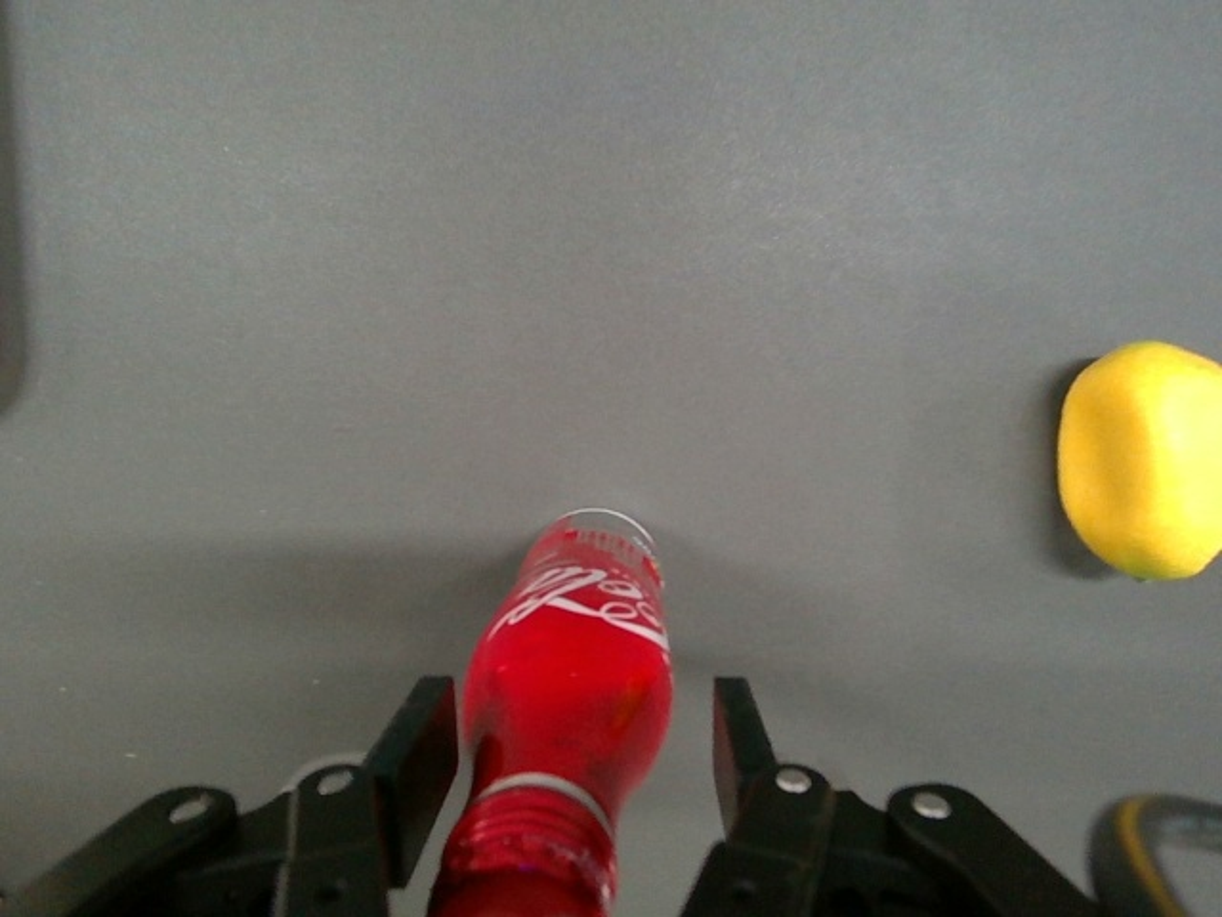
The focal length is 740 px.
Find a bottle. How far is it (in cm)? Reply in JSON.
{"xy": [566, 692], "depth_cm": 14.1}
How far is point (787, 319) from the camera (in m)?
0.28
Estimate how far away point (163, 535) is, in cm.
28.9
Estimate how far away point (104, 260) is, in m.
0.28
